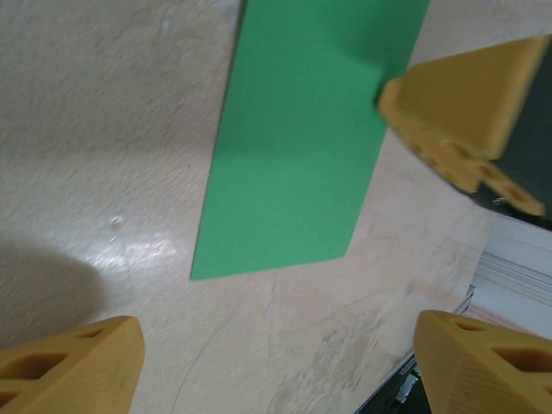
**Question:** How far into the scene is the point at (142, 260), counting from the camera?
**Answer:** Around 10 centimeters

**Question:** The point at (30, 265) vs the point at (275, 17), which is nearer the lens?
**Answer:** The point at (30, 265)

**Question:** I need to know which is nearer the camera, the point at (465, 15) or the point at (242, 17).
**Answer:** The point at (242, 17)

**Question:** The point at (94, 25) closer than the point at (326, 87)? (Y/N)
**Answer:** Y

